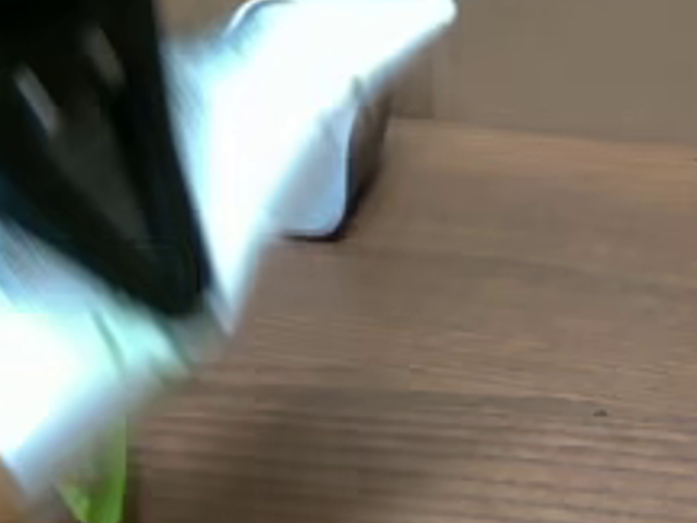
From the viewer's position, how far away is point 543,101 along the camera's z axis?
0.63 m

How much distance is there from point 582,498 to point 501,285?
0.14 m

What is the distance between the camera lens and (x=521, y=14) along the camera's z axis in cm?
60.9

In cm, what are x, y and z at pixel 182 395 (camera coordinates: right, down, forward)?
(-6.4, 5.1, 42.5)

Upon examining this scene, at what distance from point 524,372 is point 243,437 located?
115 mm

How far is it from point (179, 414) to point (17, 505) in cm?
18.4

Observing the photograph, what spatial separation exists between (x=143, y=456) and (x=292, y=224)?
16.3 centimetres

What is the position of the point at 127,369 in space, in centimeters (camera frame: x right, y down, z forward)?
(-4.8, 2.3, 23.9)

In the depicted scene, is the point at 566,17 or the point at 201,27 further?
the point at 201,27

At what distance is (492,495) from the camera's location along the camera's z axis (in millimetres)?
369

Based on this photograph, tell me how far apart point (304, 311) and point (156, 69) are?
0.830 ft

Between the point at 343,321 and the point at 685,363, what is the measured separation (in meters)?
0.15

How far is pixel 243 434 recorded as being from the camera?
1.323ft

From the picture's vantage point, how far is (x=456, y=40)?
63.0 centimetres

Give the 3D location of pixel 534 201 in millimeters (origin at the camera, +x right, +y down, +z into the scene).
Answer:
(101, -32, 556)

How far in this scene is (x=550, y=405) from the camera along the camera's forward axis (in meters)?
0.41

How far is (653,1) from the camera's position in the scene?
580 mm

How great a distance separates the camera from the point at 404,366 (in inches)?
17.11

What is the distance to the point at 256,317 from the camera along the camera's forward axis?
1.543 feet
